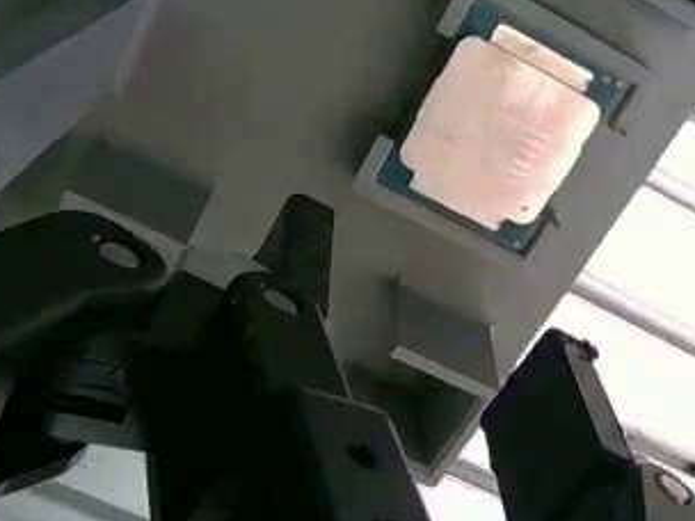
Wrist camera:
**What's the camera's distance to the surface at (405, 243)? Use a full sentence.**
The surface at (405, 243) sits 10.7 inches from the camera.

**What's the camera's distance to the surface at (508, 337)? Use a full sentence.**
The surface at (508, 337) sits 11.2 inches from the camera.

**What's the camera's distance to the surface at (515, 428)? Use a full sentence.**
The surface at (515, 428) sits 5.8 inches from the camera.

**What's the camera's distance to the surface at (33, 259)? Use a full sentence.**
The surface at (33, 259) sits 3.9 inches from the camera.

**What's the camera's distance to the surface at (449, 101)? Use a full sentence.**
The surface at (449, 101) sits 9.4 inches from the camera.

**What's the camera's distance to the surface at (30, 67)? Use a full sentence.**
The surface at (30, 67) sits 6.6 inches from the camera.

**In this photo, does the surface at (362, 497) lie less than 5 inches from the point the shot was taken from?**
Yep

